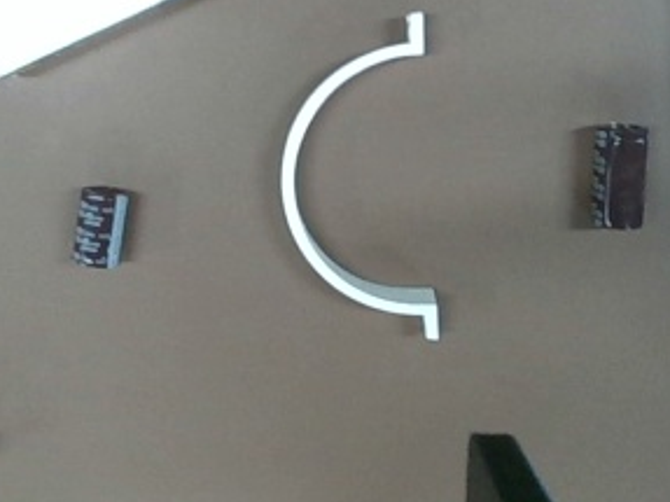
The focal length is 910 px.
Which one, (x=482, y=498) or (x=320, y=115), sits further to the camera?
(x=320, y=115)

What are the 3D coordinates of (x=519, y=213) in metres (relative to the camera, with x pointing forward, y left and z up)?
(0.583, -0.115, 0.025)

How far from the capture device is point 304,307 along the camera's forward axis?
591 millimetres

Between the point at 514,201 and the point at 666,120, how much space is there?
4.16 inches

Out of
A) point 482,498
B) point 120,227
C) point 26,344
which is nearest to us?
point 482,498

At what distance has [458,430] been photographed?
616 millimetres

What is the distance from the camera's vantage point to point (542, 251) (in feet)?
1.94

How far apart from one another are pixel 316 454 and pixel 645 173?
0.27 metres

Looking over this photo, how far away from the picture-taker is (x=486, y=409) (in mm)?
613

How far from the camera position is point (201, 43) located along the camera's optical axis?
549 mm

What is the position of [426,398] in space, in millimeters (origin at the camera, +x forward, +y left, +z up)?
(609, -58, -93)

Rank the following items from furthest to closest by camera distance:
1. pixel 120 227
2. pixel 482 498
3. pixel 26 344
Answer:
1. pixel 26 344
2. pixel 120 227
3. pixel 482 498

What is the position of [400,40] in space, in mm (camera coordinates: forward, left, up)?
(554, -40, 130)

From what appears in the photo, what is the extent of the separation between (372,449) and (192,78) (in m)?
0.27

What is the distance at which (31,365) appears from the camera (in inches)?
23.36

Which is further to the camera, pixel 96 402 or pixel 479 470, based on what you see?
pixel 96 402

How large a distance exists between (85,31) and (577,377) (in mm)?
379

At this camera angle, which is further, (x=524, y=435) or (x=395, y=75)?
(x=524, y=435)

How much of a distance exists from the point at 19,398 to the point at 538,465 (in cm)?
34.3

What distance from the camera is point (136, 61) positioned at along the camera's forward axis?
0.55 m

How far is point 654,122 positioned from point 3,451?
18.60 inches

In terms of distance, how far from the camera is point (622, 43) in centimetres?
56.1

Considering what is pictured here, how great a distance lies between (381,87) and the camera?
0.56 m
